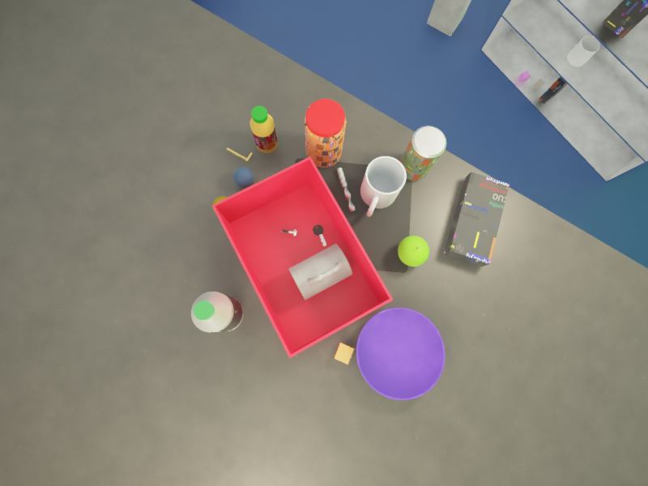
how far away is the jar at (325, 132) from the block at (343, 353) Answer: 41.6 cm
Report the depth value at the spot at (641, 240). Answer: 168.9 cm
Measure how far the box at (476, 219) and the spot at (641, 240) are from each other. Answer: 141.6 cm
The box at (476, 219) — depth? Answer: 78.1 cm
